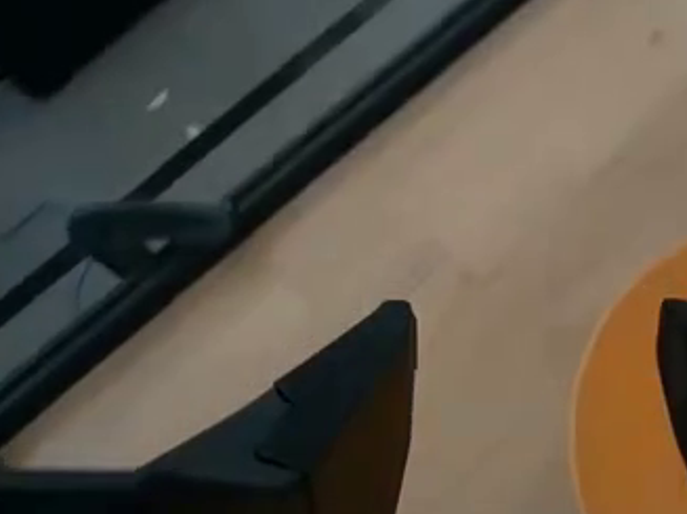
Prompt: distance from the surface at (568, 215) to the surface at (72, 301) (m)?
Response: It's about 1.38m.

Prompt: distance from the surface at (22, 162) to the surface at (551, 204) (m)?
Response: It's about 1.79m.

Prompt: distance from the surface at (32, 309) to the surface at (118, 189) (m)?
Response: It's about 0.31m.

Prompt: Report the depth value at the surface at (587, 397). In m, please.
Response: Depth: 0.23m.

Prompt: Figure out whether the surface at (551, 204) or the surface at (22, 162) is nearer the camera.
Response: The surface at (551, 204) is closer to the camera.

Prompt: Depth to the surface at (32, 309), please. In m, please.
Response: The surface at (32, 309) sits about 1.58m away.

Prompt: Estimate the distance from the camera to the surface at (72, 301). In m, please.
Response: It's roughly 1.54m from the lens.

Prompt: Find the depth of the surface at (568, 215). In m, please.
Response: Depth: 0.35m.

